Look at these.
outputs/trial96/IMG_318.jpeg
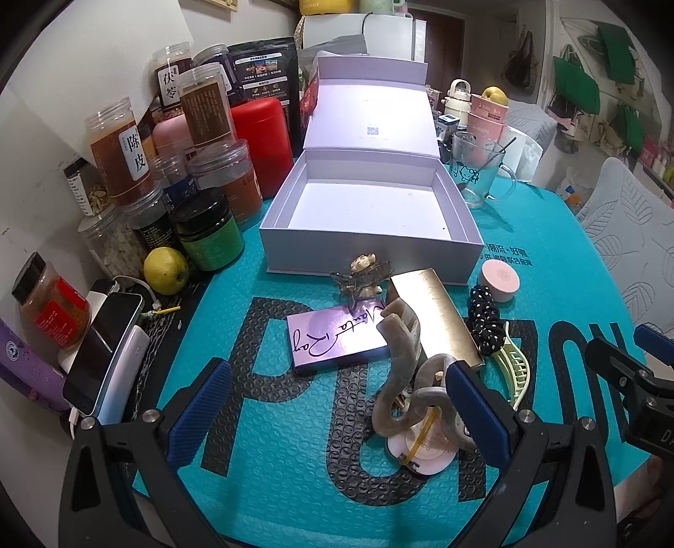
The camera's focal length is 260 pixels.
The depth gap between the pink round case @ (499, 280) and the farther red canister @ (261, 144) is 80 mm.
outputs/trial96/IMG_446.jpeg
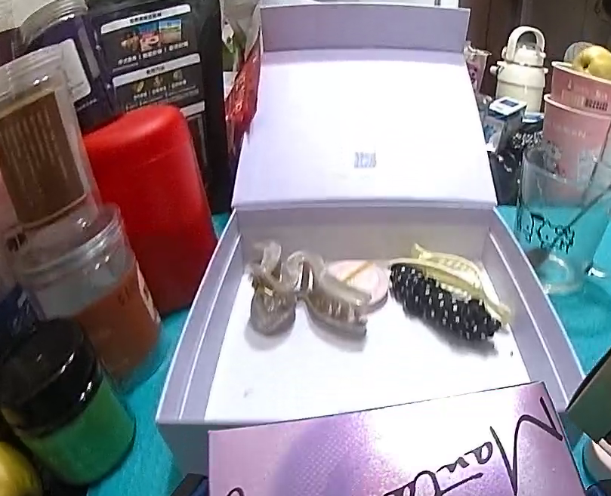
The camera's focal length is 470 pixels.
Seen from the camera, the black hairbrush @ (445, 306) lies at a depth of 309 mm.
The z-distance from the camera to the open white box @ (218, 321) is 325 mm.
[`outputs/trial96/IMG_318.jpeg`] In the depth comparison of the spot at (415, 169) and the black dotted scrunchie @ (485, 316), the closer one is the black dotted scrunchie @ (485, 316).
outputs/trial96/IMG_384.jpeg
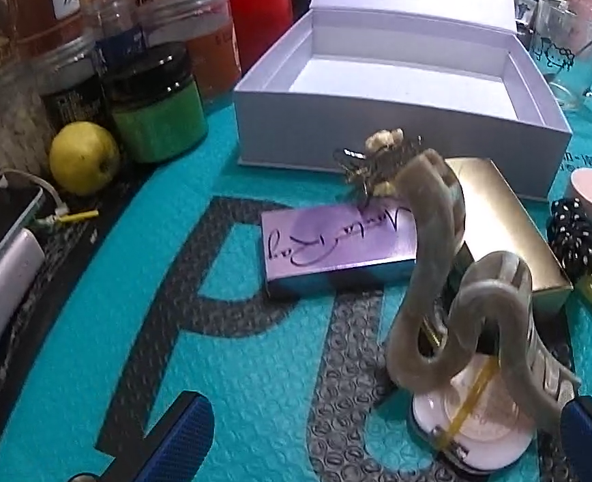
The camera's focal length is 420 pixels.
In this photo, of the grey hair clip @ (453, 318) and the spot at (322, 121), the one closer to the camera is the grey hair clip @ (453, 318).
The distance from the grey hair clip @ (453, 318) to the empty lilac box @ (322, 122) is 161 mm.
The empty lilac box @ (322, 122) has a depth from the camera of 260 mm.
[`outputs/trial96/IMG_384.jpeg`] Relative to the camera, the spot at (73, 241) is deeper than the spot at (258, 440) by 106 mm.
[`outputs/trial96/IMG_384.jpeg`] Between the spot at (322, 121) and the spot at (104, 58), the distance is 213 mm.
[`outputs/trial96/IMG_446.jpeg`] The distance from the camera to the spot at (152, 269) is 344 mm.
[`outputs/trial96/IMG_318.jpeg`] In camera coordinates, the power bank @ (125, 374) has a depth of 176 mm.
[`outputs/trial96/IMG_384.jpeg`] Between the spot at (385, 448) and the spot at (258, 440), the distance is 53 mm.
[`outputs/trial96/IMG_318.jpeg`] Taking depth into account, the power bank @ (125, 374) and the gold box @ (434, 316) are 287 mm apart.
